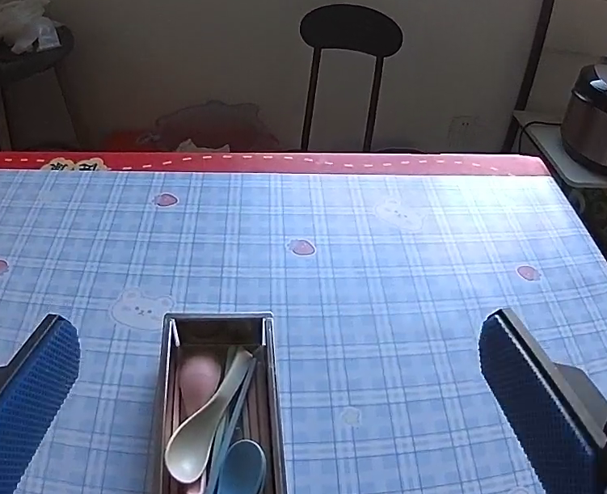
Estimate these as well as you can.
Q1. Is point (444, 95) farther from the camera than point (276, 166), or is it the other way around?
A1. Point (444, 95), it's more distant.

Q2. In terms of distance to the camera, which is greater: point (533, 262) or point (142, 8)?
A2. Point (142, 8), by depth.

Q3. Could you estimate how far point (602, 19) is from the camera? Roughly is fine.
A3. It's roughly 1.3 m from the lens.

Q4. Depth reading at point (580, 187)? Roughly is fine.
A4. Its depth is about 1.2 m.

Q5. Can you tell how far point (461, 2) is from the camera? Roughly is fine.
A5. About 1.2 m from the camera.

Q6. Distance, point (276, 166) to point (580, 187)? Roughly is fine.
A6. About 1.0 m apart.

Q7. Can you estimate how far point (602, 19) is from point (533, 262)? Roughly is fine.
A7. approx 1.2 m

